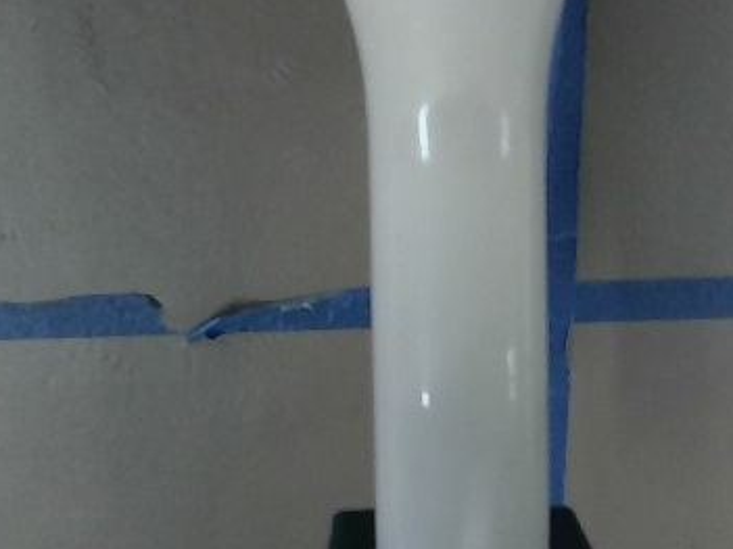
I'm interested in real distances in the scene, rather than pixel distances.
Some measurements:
> Find the distance between the spot at pixel (257, 460) and the spot at pixel (245, 205).
2.4 inches
> The spot at pixel (546, 84) and the spot at pixel (245, 205): which one is nearer to the camera?
The spot at pixel (546, 84)
> Ranking the spot at pixel (257, 460) and the spot at pixel (140, 40) by distance from the camera, which comes out farther?
The spot at pixel (257, 460)
> need distance the spot at pixel (546, 84) to the spot at pixel (627, 458)
5.0 inches
> Could you estimate how far the spot at pixel (627, 458) is from the camera?
8.8 inches
